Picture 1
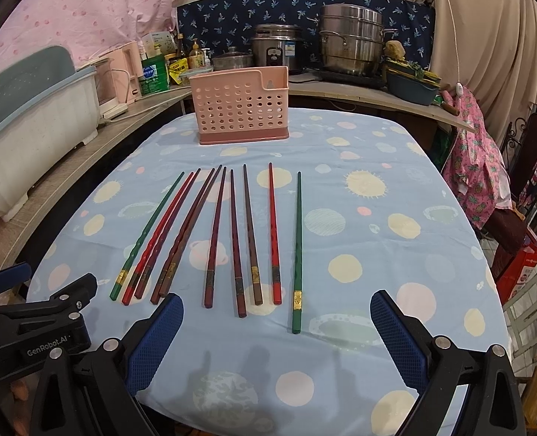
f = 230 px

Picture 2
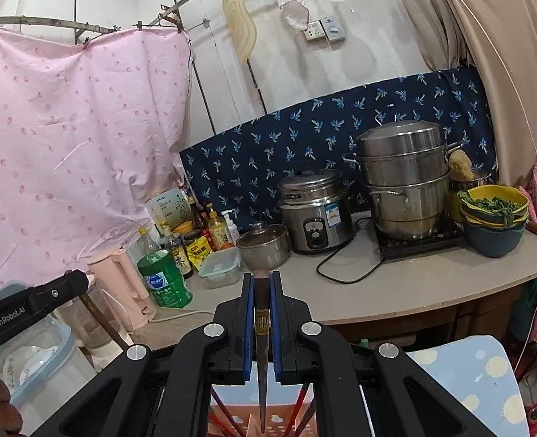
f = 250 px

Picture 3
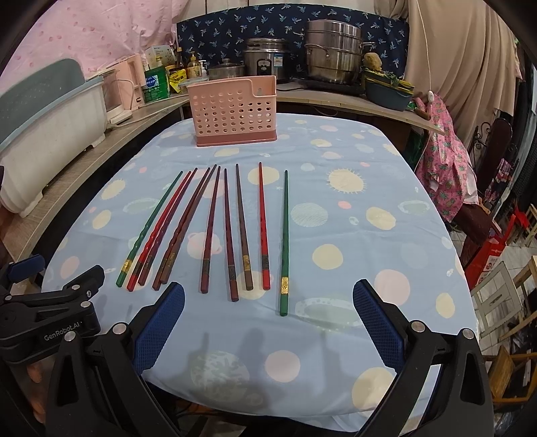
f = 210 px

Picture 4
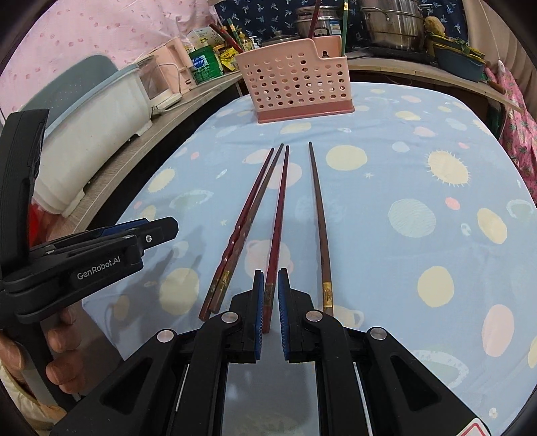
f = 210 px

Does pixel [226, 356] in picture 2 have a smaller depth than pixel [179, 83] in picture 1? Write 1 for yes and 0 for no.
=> 1
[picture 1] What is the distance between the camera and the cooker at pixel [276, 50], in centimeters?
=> 81.6 centimeters.
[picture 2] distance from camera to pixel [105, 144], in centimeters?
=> 78.7 centimeters.
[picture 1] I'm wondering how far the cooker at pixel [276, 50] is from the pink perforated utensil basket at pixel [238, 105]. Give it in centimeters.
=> 66.7 centimeters.
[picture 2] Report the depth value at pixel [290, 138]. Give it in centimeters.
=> 99.4 centimeters.
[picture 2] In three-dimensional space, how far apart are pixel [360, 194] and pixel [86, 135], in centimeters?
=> 110.5 centimeters.
